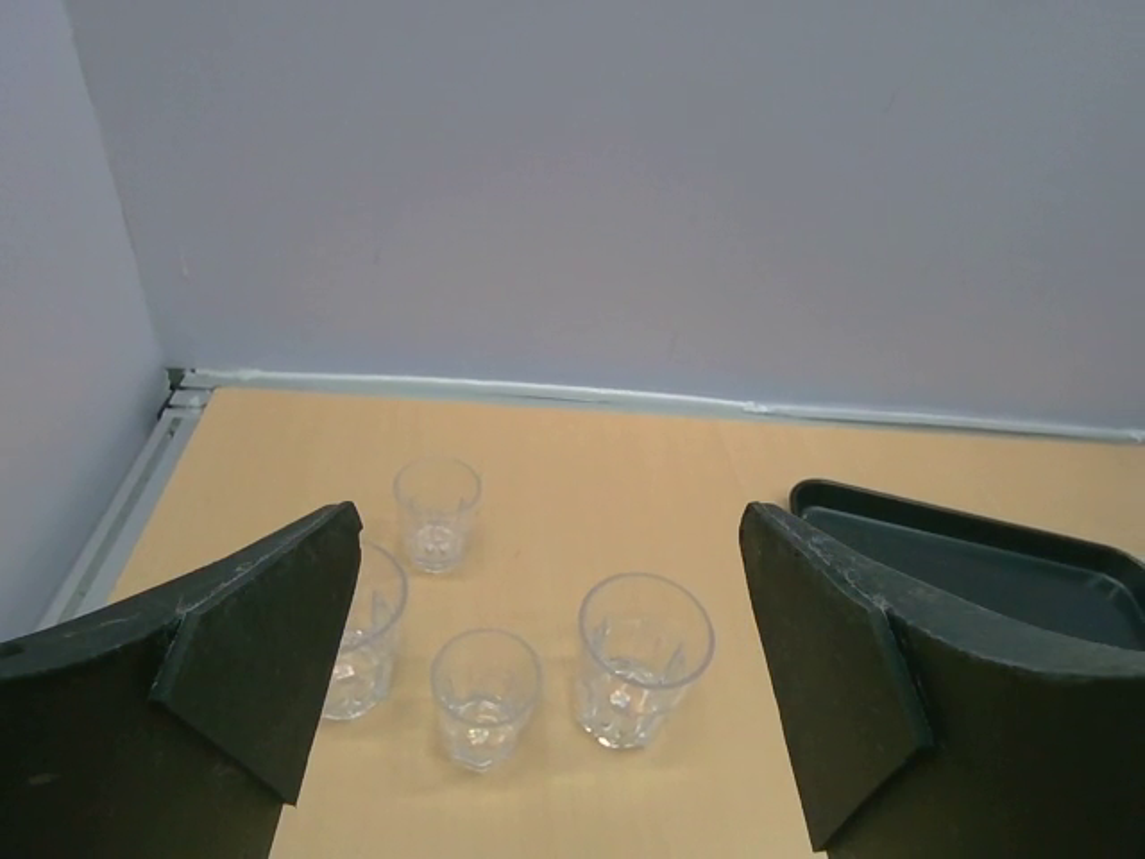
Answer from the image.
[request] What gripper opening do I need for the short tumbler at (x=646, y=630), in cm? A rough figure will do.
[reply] Roughly 8 centimetres.
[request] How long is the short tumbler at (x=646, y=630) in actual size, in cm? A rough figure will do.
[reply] I'd say 11 centimetres.
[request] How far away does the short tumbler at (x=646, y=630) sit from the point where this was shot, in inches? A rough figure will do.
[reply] It's roughly 19 inches from the lens.
